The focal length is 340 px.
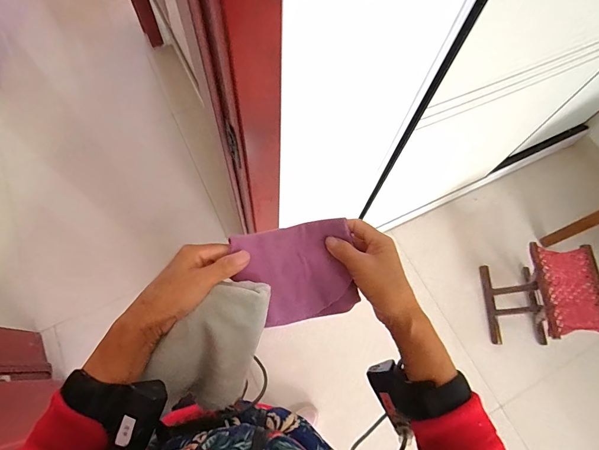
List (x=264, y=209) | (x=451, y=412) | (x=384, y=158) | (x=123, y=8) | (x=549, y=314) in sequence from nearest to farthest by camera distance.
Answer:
(x=451, y=412), (x=264, y=209), (x=384, y=158), (x=549, y=314), (x=123, y=8)

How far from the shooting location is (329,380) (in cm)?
125.7

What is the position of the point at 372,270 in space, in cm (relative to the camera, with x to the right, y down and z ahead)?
(7.6, 4.7, 35.5)

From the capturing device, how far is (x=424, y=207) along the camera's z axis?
61.58 inches

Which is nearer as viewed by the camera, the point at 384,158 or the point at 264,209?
the point at 264,209

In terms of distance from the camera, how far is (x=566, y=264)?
1.161 m

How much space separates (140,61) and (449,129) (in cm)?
154.5

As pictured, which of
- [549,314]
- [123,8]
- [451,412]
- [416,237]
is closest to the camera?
[451,412]

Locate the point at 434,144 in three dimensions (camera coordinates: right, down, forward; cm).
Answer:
(62.5, -37.5, 159.6)

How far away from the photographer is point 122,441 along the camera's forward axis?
30.1cm

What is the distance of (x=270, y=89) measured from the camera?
0.436m

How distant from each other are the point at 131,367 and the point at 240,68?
13.15 inches

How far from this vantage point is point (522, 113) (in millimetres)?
1320

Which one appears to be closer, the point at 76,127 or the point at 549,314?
the point at 549,314

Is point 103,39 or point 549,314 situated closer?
point 549,314

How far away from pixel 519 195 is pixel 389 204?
620mm

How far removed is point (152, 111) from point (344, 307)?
160.0 centimetres

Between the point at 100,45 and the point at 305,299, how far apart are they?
2131 mm

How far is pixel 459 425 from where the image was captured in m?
0.302

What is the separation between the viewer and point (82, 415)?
0.987 ft

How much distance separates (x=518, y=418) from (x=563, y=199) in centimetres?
90.4

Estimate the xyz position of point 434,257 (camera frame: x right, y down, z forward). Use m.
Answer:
(0.625, 0.152, 1.590)

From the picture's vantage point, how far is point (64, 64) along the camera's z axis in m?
1.837
